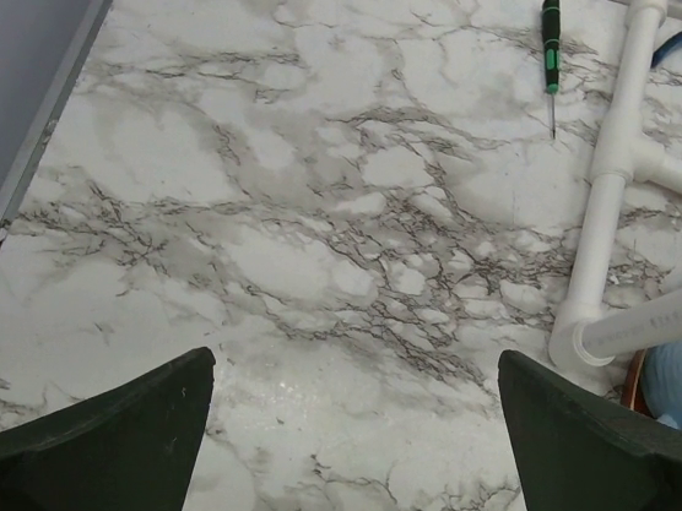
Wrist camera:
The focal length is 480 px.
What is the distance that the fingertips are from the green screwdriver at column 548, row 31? Distance from the claw tips to the green screwdriver at column 548, row 31 is estimated at 43.9 centimetres.
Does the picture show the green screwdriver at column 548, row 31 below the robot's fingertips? No.
